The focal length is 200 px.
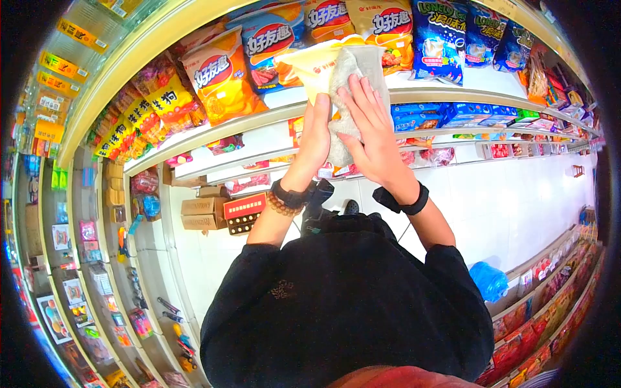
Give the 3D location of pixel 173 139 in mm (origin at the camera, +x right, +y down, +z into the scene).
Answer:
(-415, -179, 507)

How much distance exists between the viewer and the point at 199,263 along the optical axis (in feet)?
6.107

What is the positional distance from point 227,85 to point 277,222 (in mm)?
306

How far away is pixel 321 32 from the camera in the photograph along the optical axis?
0.312 meters

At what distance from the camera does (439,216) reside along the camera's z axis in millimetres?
337

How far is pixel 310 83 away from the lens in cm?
24.4

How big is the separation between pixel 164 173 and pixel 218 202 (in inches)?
19.25

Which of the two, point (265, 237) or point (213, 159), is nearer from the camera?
point (265, 237)

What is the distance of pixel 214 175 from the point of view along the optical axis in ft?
3.792

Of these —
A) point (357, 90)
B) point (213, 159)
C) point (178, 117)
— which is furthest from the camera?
point (213, 159)

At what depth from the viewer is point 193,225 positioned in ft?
4.727

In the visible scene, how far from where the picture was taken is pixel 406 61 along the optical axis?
33.1 cm

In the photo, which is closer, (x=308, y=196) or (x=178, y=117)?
(x=308, y=196)

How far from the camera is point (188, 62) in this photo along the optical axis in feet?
0.987

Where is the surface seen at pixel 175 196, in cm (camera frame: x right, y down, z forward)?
(-143.6, 0.2, 185.8)

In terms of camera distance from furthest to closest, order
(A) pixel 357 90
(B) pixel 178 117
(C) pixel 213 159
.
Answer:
(C) pixel 213 159 → (B) pixel 178 117 → (A) pixel 357 90

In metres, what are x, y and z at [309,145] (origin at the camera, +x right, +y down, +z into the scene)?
(0.004, -0.075, 0.286)

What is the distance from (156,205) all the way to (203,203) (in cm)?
79.0

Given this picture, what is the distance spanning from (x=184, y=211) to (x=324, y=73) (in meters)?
1.635

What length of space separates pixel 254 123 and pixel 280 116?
0.231ft

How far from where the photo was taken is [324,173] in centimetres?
125.3

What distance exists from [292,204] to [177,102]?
38.0cm
